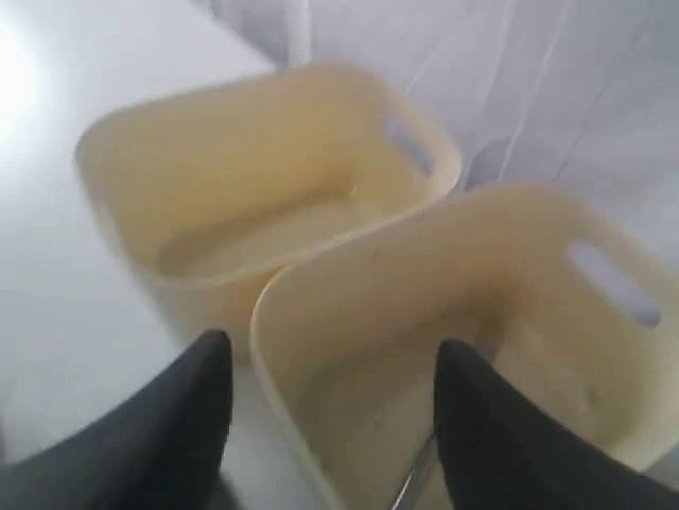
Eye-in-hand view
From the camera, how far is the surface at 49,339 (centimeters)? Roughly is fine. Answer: roughly 42 centimeters
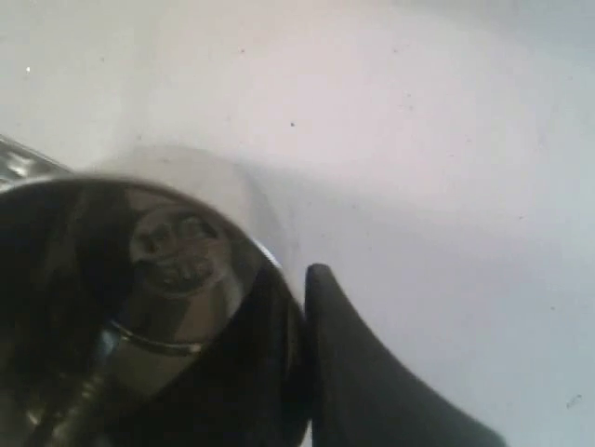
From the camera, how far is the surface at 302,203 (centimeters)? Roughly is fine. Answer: roughly 17 centimeters
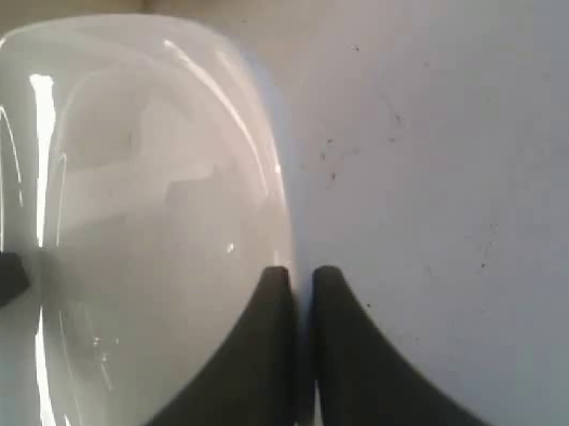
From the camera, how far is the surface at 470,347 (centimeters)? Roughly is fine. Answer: roughly 21 centimeters
